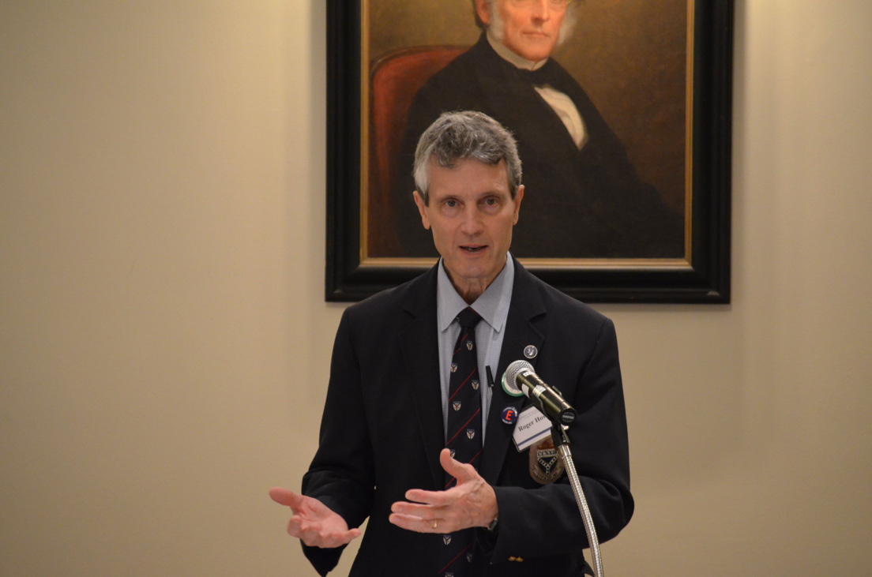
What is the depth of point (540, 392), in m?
3.991
